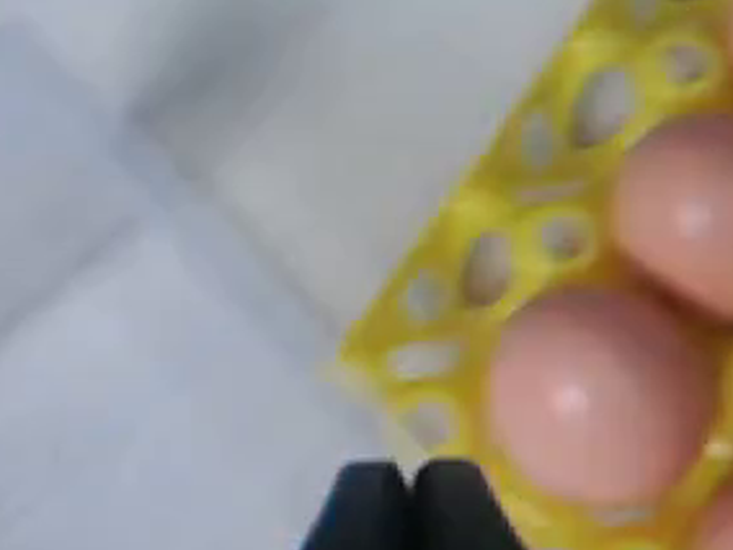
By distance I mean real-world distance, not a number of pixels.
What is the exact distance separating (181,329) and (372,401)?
5.0cm

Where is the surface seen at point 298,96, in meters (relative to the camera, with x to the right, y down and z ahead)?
(-0.017, -0.045, 0.317)

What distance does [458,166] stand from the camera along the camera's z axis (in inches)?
12.12

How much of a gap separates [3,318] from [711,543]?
0.563 ft

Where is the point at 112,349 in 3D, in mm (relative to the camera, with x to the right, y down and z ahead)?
(-60, 18, 305)

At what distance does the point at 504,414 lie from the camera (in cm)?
23.6

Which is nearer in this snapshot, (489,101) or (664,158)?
(664,158)

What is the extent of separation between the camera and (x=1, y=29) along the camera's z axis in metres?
0.33

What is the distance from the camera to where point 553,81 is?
28.5cm

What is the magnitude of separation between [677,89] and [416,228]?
0.241 ft

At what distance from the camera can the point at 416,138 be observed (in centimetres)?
31.1

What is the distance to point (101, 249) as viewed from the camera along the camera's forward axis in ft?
1.02

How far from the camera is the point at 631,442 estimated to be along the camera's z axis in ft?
0.75

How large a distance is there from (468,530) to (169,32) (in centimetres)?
24.7

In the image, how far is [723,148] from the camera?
0.24 m

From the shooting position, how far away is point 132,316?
1.004 feet

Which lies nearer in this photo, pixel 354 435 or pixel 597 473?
pixel 597 473

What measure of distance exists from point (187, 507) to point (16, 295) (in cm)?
6.5

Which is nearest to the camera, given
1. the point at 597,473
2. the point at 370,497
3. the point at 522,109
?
the point at 370,497

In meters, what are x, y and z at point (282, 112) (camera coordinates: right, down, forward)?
(-0.021, -0.041, 0.317)

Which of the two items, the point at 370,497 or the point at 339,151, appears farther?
the point at 339,151

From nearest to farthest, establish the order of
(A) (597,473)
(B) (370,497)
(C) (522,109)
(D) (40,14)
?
(B) (370,497), (A) (597,473), (C) (522,109), (D) (40,14)

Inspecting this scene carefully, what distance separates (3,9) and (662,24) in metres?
0.17
